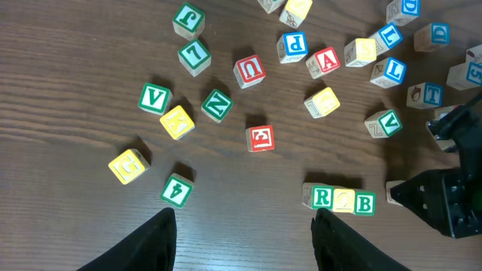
Please work out how wide the red-lettered cube at x=260, y=136 is.
Answer: 3.3 cm
Edge to edge, how wide is the yellow block at x=176, y=121?
Answer: 3.0 cm
